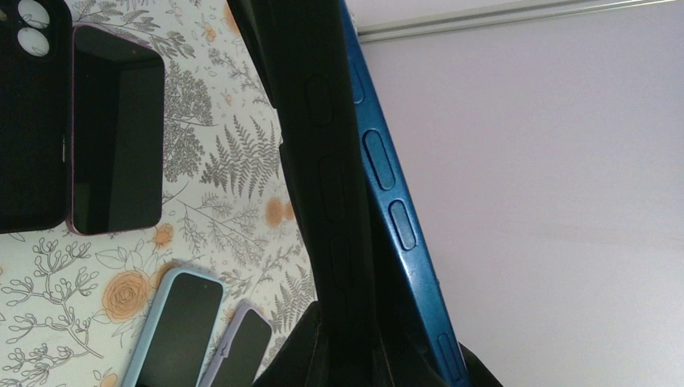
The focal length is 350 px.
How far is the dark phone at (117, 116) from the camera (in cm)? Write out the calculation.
Actual span ≈ 14.5 cm
Edge pixels: (116, 230), (119, 37)
Span in the image = sqrt((119 - 116)^2 + (230 - 37)^2) = 193 px
Depth = focal length * actual span / span in the image = 350 * 14.5 / 193 = 26.3 cm
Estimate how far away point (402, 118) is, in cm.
76.0
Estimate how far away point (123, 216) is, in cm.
26.8
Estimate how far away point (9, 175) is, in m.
0.20
